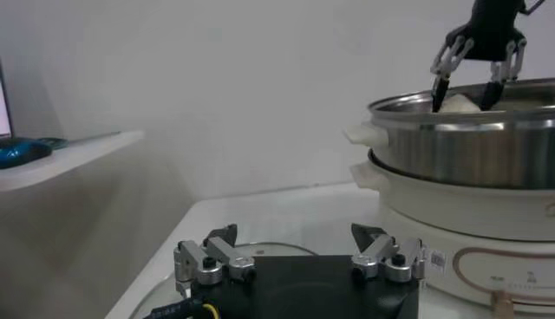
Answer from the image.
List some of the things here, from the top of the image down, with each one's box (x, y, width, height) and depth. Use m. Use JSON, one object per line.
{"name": "computer monitor", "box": [0, 62, 12, 77], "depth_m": 0.614}
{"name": "stainless steel steamer pot", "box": [367, 79, 188, 111], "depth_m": 0.242}
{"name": "blue computer mouse", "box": [0, 138, 52, 31], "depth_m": 0.383}
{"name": "white electric cooker", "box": [351, 161, 204, 153], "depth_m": 0.282}

